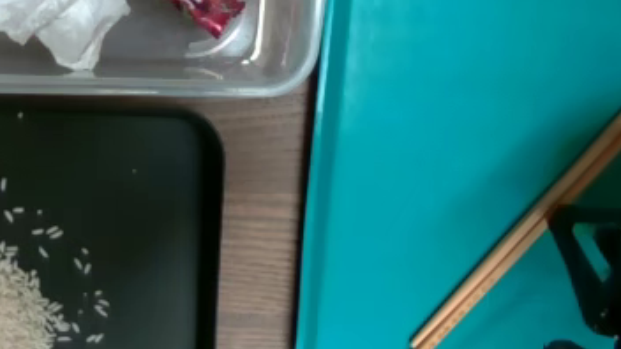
- sensor-to-point at column 355, row 230 distance: 33.6 cm
- the point at column 194, row 120 → the point at column 487, row 46 length: 16.9 cm
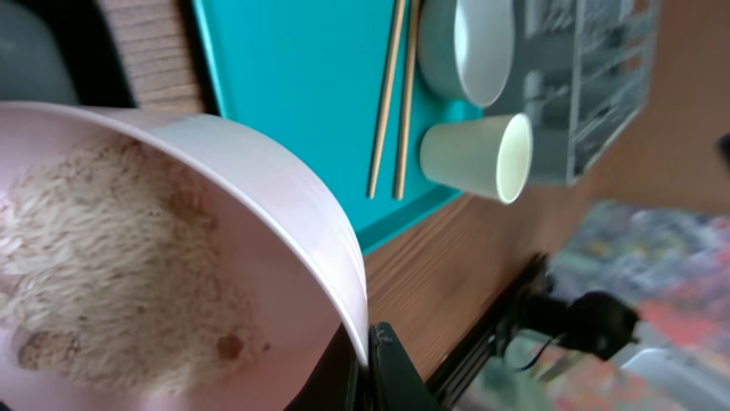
- sensor-to-point at column 177, row 343 distance: 13.5 cm
- the point at column 649, row 122 → the point at column 292, row 195 length: 103.4 cm
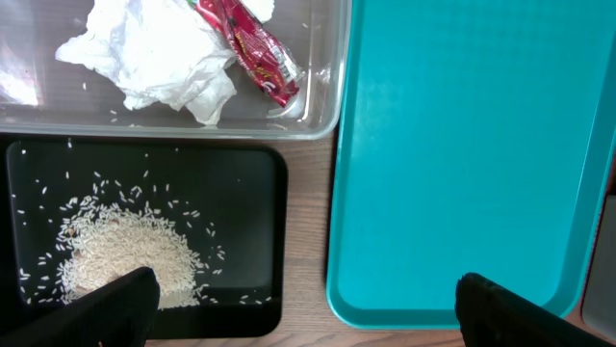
- sensor-to-point at column 482, row 91 distance: 32.4 cm
- the point at column 482, row 91 → the point at column 344, row 212 length: 19.2 cm
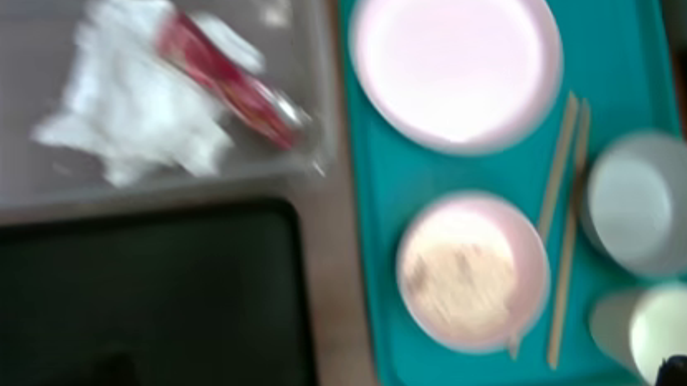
- sensor-to-point at column 129, row 5 distance: 42.6 cm
- the point at column 247, row 355 → the point at column 386, row 325 length: 11.5 cm
